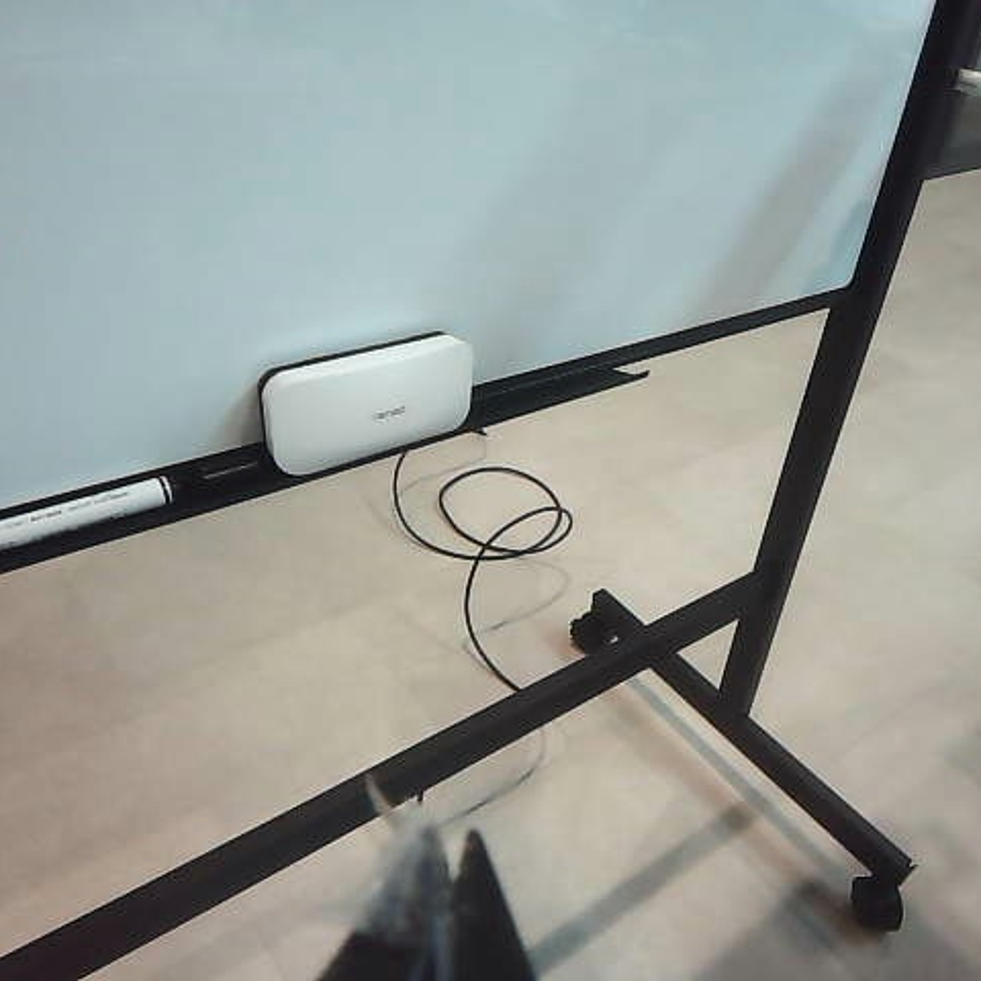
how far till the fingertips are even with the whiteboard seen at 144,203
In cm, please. 37.2 cm more.
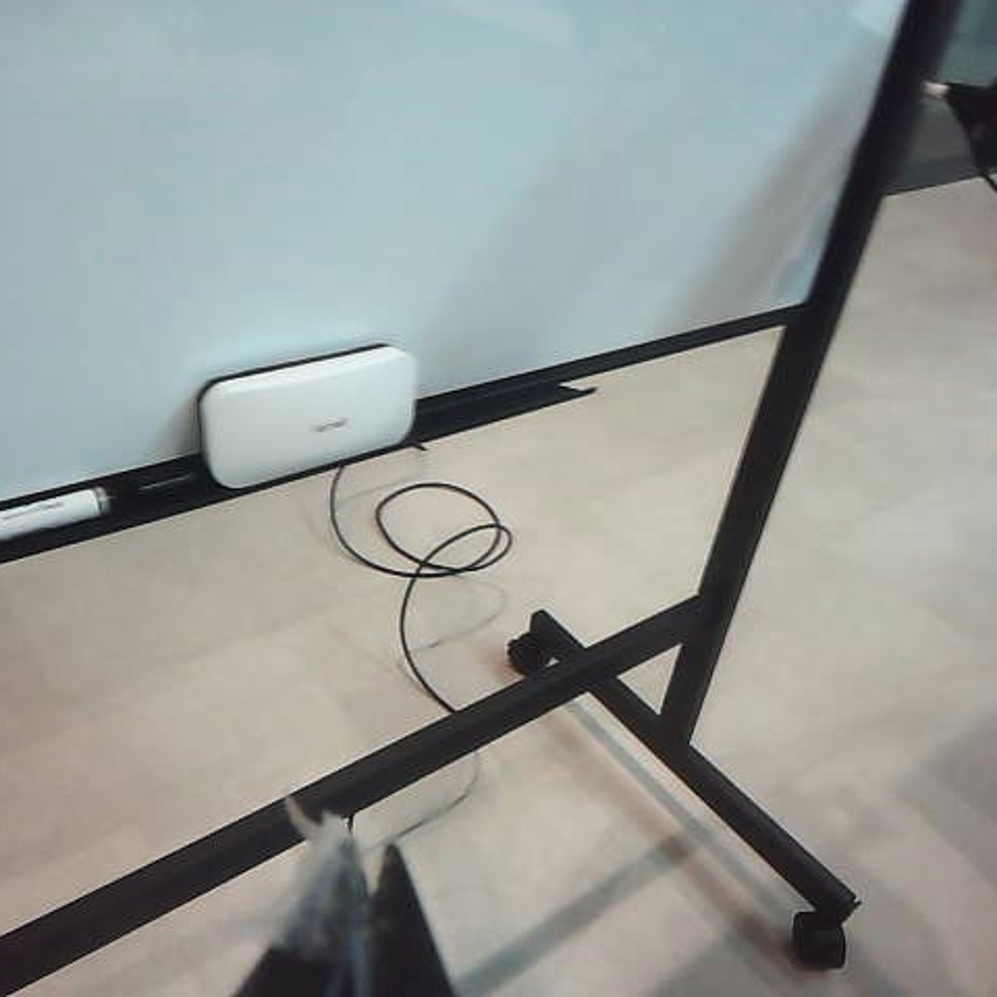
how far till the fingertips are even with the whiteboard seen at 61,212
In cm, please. 36.3 cm more.
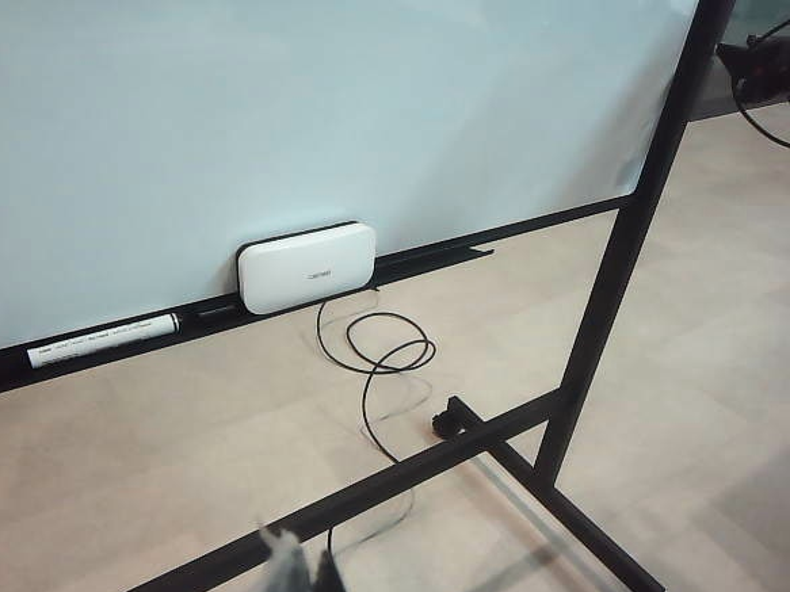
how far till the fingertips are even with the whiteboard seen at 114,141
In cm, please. 35.9 cm more.
